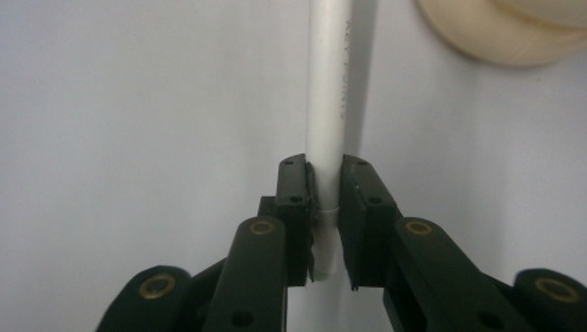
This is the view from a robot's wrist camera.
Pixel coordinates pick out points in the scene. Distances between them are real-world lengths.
| the spot at pixel (x=74, y=74) → the spot at pixel (x=223, y=302) length | 15.1 centimetres. |
| white pen pixel | (x=330, y=97) |
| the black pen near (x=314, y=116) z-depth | No black pen in this image. |
